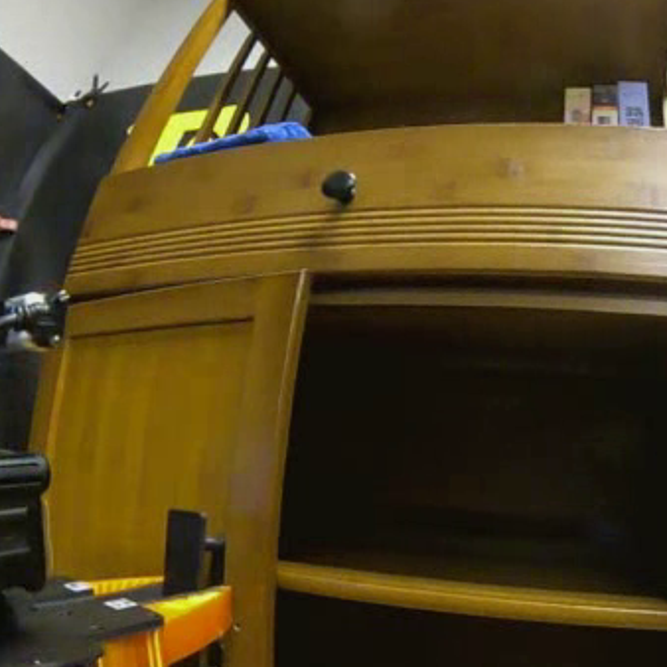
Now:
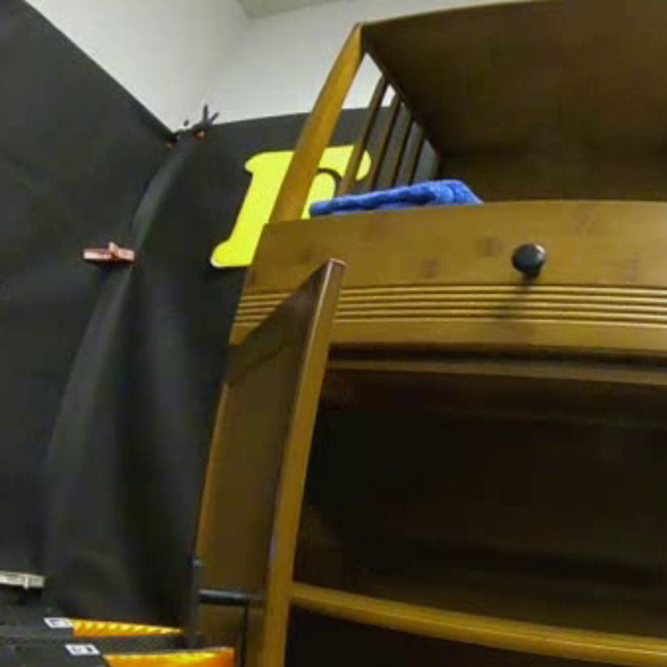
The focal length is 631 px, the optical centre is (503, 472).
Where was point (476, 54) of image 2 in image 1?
[340, 5]
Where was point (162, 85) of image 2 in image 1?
[57, 59]
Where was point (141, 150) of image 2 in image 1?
[31, 122]
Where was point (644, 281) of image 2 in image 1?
[460, 200]
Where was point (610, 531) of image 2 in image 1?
[472, 481]
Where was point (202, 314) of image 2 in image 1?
hidden
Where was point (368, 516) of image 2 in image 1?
hidden
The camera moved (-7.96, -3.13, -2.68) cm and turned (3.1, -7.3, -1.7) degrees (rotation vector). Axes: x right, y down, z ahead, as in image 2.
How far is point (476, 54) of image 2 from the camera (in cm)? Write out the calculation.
Match in image 1: (340, 5)
Lens distortion: too large to triangulate
Depth ≈ 71.4 cm
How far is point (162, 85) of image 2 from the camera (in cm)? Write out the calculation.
Match in image 1: (57, 59)
Lens distortion: too large to triangulate
Depth ≈ 153.7 cm
